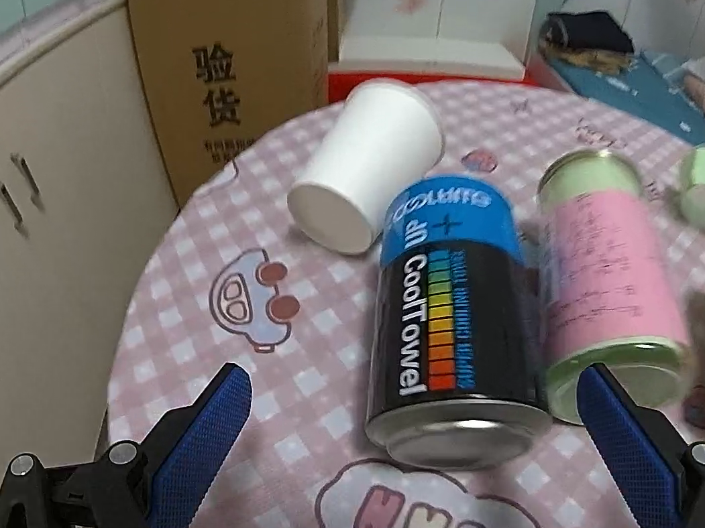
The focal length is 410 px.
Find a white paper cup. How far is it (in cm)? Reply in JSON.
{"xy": [363, 168], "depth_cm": 20.3}
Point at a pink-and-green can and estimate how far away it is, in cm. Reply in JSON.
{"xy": [612, 282], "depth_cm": 14.6}
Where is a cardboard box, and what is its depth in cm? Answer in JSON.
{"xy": [233, 61], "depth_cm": 79.3}
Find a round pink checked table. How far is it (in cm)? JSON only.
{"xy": [280, 463], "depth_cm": 14.6}
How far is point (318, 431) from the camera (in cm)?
15.8
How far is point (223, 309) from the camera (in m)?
0.196
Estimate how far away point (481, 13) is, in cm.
139.7
